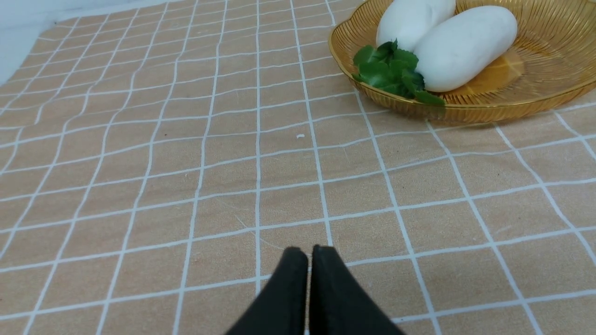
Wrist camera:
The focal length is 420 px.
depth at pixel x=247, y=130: 382 mm
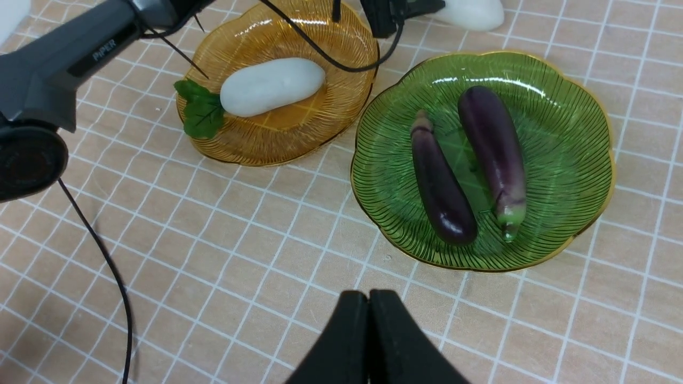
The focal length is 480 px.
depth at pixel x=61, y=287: 562 mm
